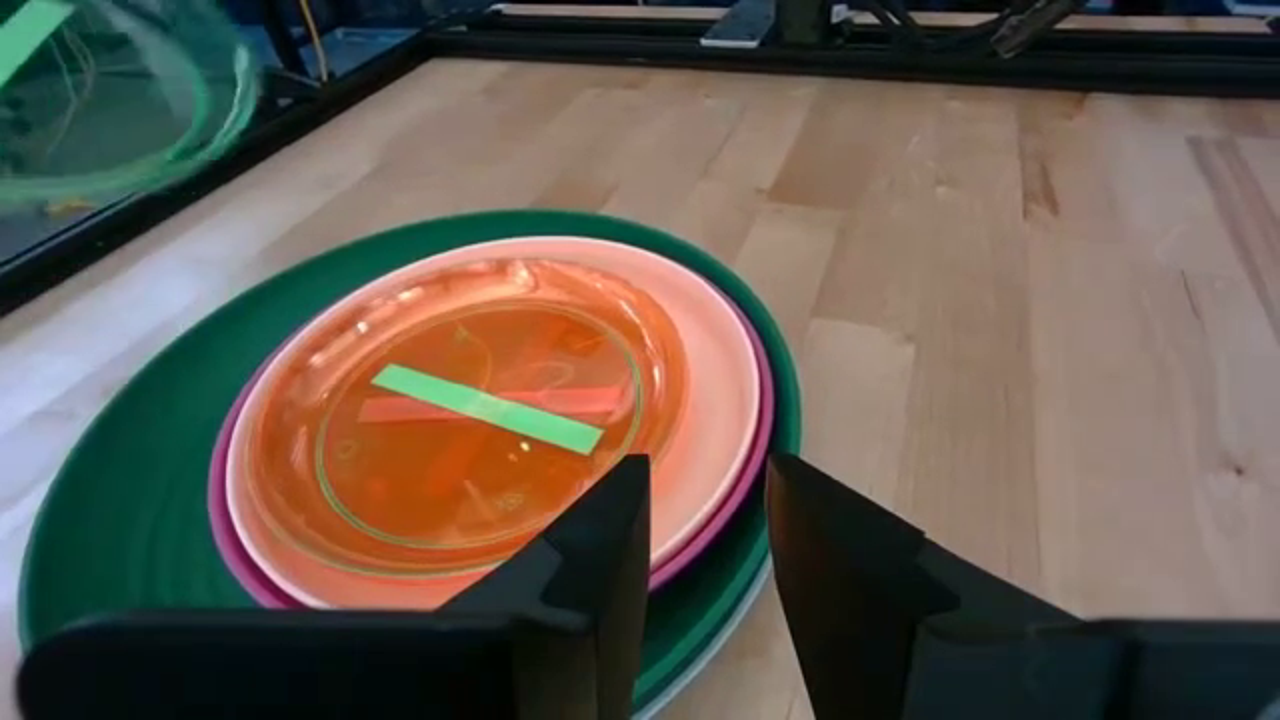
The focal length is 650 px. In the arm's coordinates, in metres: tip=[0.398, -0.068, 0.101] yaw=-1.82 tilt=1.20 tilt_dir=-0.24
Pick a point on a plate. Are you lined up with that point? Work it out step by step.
Plate: pixel (393, 491)
Where the gripper would land, going straight down: (700, 687)
Error right in the image ≈ -0.100 m
Error up in the image ≈ 0.067 m
Image right, in the arm's axes = (cos(yaw), sin(yaw)) = (cos(-1.82), sin(-1.82)) = (-0.247, -0.969)
Image up, in the arm's axes = (-sin(yaw), cos(yaw)) = (0.969, -0.247)
Move = error right * image right + error up * image up = -0.100 * (-0.247, -0.969) + 0.067 * (0.969, -0.247) = (0.090, 0.080) m
New position = tip + move = (0.398, -0.068) + (0.090, 0.080) = (0.488, 0.012) m
Distance to move = sqrt(0.090^2 + 0.080^2) = 0.120 m
Lined up (within 0.02 m)? 0.120 >= 0.02, so no
